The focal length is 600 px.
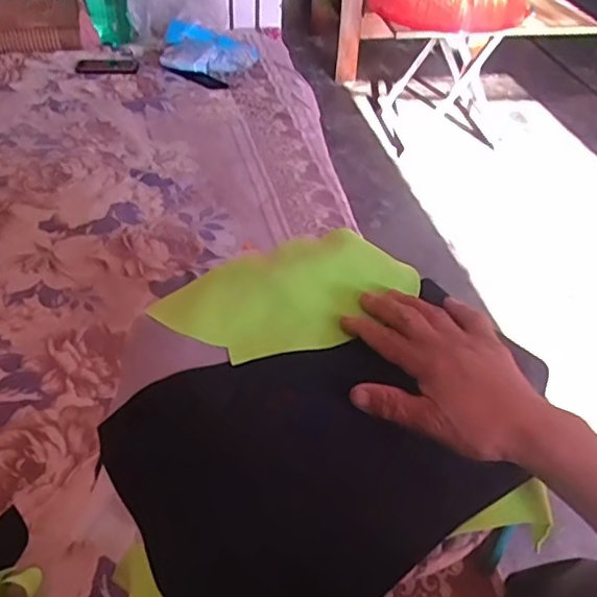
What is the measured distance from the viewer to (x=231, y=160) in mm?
1083

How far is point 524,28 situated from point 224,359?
1638 mm

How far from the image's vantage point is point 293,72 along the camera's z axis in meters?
1.40

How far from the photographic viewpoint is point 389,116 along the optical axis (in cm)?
254.9

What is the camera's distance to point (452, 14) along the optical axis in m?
1.79

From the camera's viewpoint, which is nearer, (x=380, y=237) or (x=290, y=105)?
(x=290, y=105)

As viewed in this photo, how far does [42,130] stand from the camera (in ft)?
3.76

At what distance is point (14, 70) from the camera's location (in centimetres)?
131.4

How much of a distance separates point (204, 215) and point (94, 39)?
73.2 cm

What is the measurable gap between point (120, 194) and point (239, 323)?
2.102 ft

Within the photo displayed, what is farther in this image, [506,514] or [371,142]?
[371,142]

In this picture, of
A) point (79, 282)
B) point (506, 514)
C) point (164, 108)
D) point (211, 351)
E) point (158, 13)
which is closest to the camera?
point (506, 514)

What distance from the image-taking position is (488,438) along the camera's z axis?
0.35 metres

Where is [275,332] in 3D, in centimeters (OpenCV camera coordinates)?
(-1.7, 2.4, 43.0)

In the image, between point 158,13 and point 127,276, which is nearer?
point 127,276

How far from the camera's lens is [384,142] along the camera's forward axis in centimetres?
232.0

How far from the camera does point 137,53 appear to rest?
1.38m

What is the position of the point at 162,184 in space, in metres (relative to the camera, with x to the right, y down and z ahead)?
(-0.233, -0.195, 1.023)

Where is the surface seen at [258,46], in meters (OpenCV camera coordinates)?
(-0.100, -0.625, 1.483)

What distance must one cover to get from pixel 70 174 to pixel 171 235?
0.25 meters

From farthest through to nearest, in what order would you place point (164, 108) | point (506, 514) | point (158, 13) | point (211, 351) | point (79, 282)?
point (158, 13), point (164, 108), point (79, 282), point (211, 351), point (506, 514)

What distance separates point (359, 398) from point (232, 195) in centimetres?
67.4

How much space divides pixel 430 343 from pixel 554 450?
98mm
